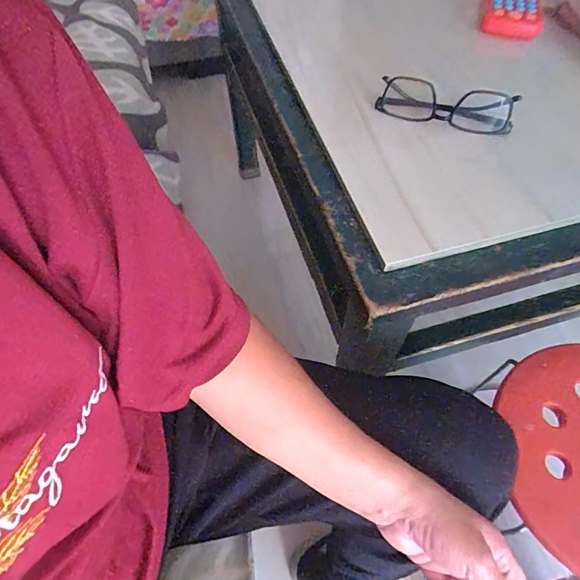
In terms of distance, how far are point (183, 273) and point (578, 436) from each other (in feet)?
1.847

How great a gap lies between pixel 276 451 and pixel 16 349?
19.5 centimetres

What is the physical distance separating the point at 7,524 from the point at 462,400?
340 millimetres

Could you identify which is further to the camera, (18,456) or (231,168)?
(231,168)

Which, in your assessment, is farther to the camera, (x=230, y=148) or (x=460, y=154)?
(x=230, y=148)

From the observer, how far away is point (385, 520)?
0.964ft

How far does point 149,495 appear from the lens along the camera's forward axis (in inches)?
10.83

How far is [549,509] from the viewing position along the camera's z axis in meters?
0.478

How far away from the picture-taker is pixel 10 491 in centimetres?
14.7

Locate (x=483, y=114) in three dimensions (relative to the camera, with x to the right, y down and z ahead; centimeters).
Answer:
(19.2, -17.4, 39.9)

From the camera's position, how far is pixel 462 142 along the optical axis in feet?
1.320

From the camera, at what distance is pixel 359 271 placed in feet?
1.114

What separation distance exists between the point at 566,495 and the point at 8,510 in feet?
1.898

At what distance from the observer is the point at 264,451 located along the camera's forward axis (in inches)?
11.68

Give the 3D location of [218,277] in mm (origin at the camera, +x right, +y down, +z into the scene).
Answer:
(-47, -8, 263)

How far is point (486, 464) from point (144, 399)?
287mm

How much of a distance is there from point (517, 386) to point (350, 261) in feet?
1.176

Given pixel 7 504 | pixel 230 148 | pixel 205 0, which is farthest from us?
pixel 230 148

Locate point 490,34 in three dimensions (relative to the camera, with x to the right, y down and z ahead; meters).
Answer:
(0.254, -0.324, 0.510)

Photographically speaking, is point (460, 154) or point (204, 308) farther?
point (460, 154)

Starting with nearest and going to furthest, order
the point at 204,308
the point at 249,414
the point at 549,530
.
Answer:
the point at 204,308 < the point at 249,414 < the point at 549,530

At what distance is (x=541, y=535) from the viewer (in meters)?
0.465

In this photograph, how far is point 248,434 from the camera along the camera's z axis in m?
0.295
